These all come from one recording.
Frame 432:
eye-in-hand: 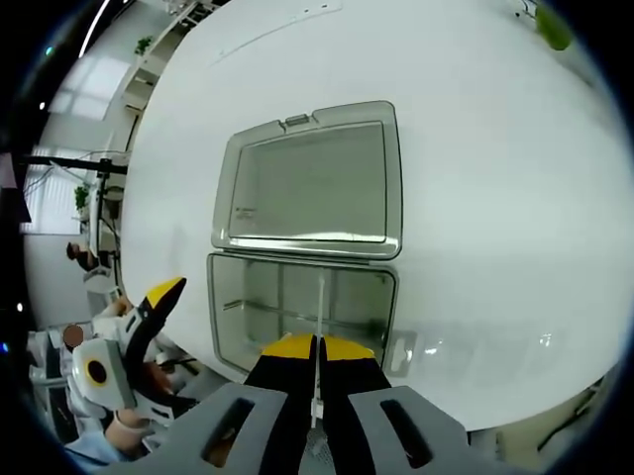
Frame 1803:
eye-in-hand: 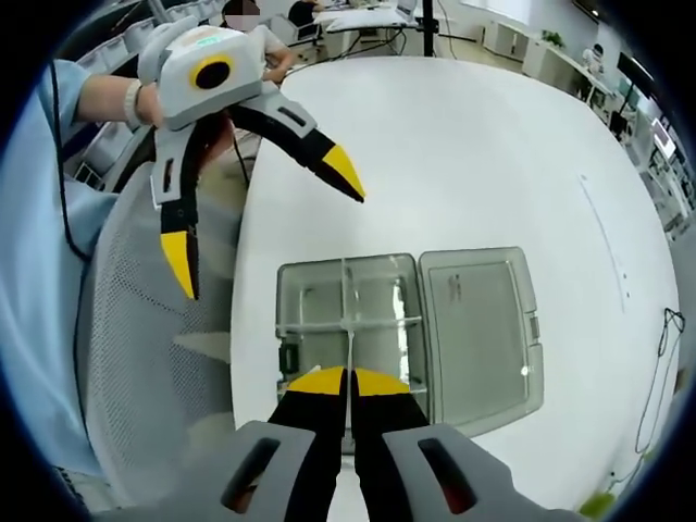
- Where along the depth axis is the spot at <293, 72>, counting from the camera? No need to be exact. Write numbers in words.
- forty-six centimetres
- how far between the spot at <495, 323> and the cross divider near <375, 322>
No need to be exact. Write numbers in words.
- eleven centimetres
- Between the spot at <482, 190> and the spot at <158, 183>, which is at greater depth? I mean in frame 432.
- the spot at <158, 183>
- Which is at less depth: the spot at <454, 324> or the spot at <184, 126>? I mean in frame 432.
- the spot at <454, 324>
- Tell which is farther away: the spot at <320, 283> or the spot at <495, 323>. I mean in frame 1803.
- the spot at <320, 283>
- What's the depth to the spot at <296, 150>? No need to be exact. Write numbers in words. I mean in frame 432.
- seventeen centimetres
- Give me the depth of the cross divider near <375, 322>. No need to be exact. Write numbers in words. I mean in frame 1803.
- twenty-one centimetres
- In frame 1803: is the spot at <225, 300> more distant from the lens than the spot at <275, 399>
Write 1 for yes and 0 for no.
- 1
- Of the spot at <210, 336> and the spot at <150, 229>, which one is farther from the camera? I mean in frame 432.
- the spot at <150, 229>
